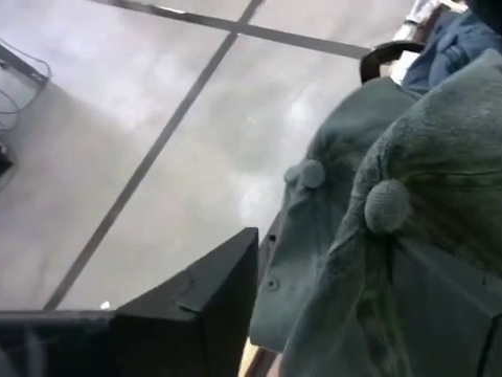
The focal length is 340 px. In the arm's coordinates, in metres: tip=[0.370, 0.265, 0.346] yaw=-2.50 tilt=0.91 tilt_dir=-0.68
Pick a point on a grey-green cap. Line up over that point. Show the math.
Grey-green cap: at (459, 209)
Going straight down, the gripper lands at: (325, 251)
Error right in the picture ≈ 0.044 m
Error up in the picture ≈ 0.012 m
Picture right, in the arm's axes = (cos(yaw), sin(yaw)) = (cos(-2.50), sin(-2.50)) = (-0.801, -0.598)
Picture up, in the arm's axes = (-sin(yaw), cos(yaw)) = (0.598, -0.801)
Move = error right × picture right + error up × picture up = 0.044 × (-0.801, -0.598) + 0.012 × (0.598, -0.801) = (-0.028, -0.036) m
Goal = tip + move = (0.370, 0.265) + (-0.028, -0.036) = (0.342, 0.229) m
Distance to move = √((-0.028)² + (-0.036)²) = 0.046 m
Lined up already (within 0.02 m)? 0.046 ≥ 0.02, so no
